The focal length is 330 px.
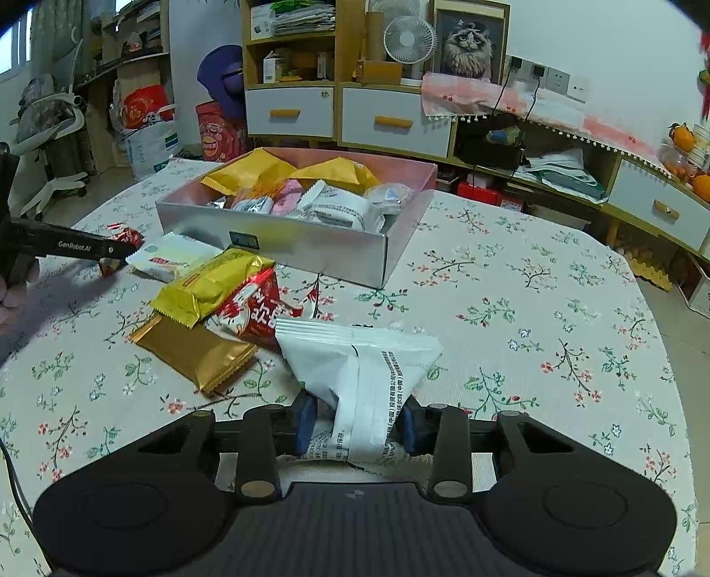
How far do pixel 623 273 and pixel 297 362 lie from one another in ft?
1.297

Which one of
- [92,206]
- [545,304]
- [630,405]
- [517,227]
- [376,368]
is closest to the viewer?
[376,368]

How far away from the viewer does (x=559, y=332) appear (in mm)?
226

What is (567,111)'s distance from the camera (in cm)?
72.1

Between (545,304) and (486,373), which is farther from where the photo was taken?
(545,304)

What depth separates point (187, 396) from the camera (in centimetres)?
17.4

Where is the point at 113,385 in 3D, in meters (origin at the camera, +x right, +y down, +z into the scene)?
(-0.166, 0.049, 0.176)

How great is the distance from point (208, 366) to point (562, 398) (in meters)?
0.222

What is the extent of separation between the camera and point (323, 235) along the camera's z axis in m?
0.236

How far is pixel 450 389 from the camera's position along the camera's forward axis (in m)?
0.190

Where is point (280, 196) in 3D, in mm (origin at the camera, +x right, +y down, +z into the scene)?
(-76, -118, 311)

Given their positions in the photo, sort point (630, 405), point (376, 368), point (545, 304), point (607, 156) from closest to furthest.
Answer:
point (376, 368) < point (630, 405) < point (545, 304) < point (607, 156)

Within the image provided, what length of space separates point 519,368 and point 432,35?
1.088m

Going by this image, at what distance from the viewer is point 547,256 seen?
1.020 feet

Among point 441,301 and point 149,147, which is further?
point 149,147

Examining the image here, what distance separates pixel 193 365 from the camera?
0.577ft

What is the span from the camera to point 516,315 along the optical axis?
0.239 meters

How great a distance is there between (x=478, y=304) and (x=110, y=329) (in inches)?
11.78

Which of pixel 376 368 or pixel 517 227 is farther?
pixel 517 227

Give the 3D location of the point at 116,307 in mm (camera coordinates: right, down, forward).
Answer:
(-211, -6, 234)

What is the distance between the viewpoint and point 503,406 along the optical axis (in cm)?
18.0

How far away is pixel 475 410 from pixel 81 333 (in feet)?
1.013

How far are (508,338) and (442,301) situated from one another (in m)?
0.059
